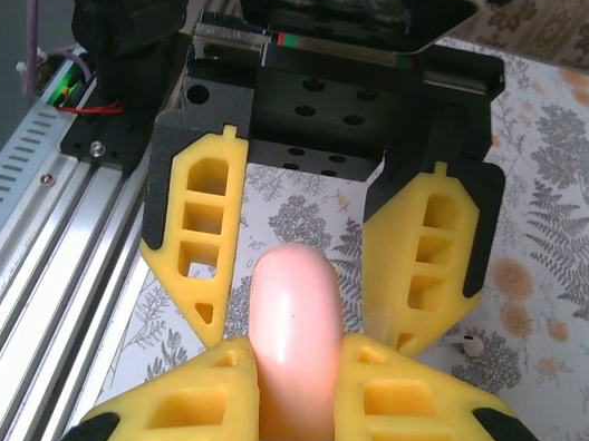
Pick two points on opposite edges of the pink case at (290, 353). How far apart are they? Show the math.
Actual size ≈ 1.6 cm
Endpoints: (254, 353), (338, 353)
Size in the image = 338 - 254 = 84 px
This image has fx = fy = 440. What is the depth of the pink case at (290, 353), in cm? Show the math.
Depth = focal length * actual size / size in the image = 440 * 1.6 / 84 = 8.4 cm
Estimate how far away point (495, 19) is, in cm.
65.9
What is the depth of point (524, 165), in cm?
49.2
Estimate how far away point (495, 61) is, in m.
0.13
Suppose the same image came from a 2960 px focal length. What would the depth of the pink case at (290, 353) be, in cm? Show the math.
Depth = focal length * actual size / size in the image = 2960 * 1.6 / 84 = 56.4 cm
